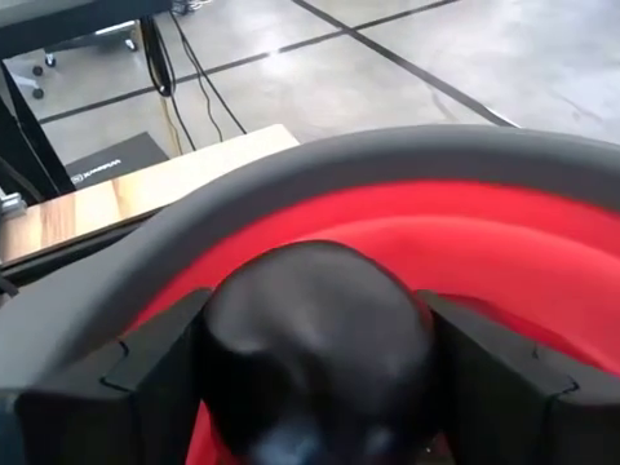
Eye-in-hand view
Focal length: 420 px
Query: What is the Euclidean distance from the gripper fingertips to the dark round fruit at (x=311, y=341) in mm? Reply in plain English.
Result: The dark round fruit at (x=311, y=341) is 29 mm away.
